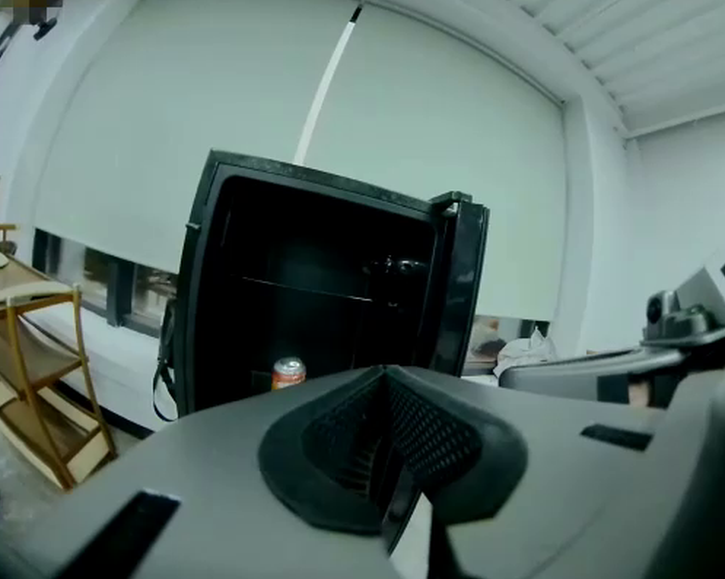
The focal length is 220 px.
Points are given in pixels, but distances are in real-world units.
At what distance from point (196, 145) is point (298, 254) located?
74.8 centimetres

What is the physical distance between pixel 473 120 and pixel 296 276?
1.213 meters

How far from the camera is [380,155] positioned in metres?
0.847

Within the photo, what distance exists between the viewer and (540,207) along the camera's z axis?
1061mm

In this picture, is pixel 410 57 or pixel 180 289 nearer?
pixel 180 289

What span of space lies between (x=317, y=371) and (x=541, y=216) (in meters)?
1.480

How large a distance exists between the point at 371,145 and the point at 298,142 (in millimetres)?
314

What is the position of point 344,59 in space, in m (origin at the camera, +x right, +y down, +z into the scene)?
(-0.109, -1.111, 0.735)

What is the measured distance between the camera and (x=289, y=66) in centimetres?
69.9

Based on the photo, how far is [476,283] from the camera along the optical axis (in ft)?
0.895

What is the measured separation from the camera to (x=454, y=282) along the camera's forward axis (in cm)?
27.9

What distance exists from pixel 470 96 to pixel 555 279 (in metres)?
1.273

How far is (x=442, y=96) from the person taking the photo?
84.9 cm

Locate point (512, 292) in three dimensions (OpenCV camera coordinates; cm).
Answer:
(84.6, 3.6, 109.5)

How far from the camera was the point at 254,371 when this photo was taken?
1.881ft

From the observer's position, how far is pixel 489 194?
0.975 m

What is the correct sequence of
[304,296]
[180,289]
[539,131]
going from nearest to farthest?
[180,289] → [304,296] → [539,131]

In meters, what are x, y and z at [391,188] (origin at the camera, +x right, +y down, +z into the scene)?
(0.123, -0.434, 0.879)

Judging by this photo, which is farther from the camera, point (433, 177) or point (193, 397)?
point (433, 177)

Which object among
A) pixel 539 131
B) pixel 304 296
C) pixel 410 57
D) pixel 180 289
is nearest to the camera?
pixel 180 289

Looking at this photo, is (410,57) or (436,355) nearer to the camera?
(436,355)

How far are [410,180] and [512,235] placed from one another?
0.671 metres

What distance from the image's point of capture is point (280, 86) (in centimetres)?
71.4
